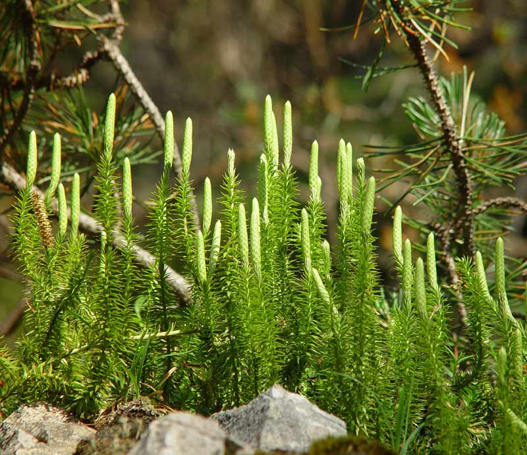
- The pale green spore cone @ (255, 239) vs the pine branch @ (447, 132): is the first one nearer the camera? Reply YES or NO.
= YES
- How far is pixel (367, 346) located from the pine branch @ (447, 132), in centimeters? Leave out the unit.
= 13
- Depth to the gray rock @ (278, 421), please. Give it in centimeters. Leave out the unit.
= 27
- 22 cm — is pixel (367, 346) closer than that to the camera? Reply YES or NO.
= NO
